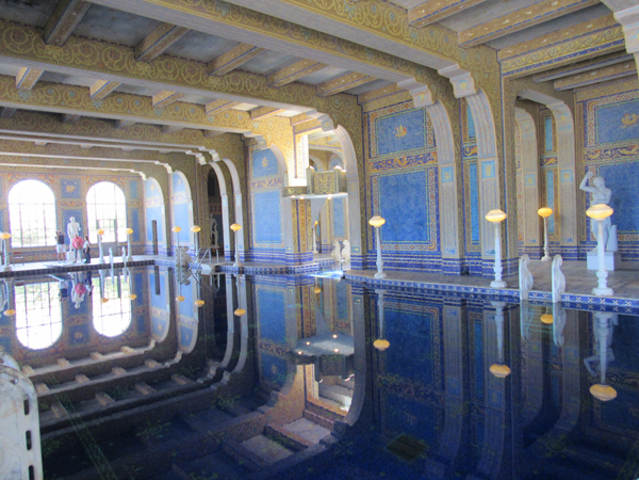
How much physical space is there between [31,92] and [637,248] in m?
13.1

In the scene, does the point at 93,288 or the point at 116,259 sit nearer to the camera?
the point at 93,288

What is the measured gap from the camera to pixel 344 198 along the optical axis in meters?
18.5

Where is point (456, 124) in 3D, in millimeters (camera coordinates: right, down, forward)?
(2881, -2432, 9781)

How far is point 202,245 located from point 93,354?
1433 cm

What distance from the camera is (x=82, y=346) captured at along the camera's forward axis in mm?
5852

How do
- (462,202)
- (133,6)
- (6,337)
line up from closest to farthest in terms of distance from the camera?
(133,6) < (6,337) < (462,202)

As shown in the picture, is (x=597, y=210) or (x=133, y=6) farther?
(x=597, y=210)

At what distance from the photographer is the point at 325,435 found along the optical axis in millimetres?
3107

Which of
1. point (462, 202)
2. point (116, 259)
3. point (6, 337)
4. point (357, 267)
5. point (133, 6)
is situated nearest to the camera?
point (133, 6)

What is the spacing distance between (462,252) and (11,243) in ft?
59.8

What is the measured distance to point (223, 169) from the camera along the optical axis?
52.3 ft

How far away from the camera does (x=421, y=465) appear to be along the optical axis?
2605 millimetres

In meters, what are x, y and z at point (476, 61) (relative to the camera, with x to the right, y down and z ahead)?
(2.77, -3.14, 8.19)

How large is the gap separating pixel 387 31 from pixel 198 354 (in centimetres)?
493

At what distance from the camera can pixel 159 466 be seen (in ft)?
9.20

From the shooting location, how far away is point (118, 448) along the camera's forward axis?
120 inches

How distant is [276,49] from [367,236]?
6.14 m

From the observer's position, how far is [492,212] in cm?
812

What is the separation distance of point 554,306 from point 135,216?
65.2 feet

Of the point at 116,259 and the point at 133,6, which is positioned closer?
the point at 133,6

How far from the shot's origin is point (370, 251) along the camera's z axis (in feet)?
38.6

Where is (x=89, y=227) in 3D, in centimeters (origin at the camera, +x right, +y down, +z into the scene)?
(-1047, -56, 2120)
